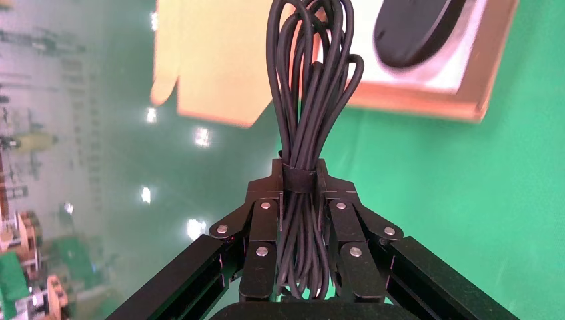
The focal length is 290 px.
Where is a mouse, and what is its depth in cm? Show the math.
Position in the image: (416, 23)
Edges: (374, 34), (450, 34)
Apparent size = 450 − 374 = 76 px
Real size ≈ 5.9 cm
Depth = focal length × real size ÷ apparent size = 290 × 5.9 ÷ 76 = 22.5 cm
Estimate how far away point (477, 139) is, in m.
0.235
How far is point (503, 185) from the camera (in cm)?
22.8
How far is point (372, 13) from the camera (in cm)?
27.0
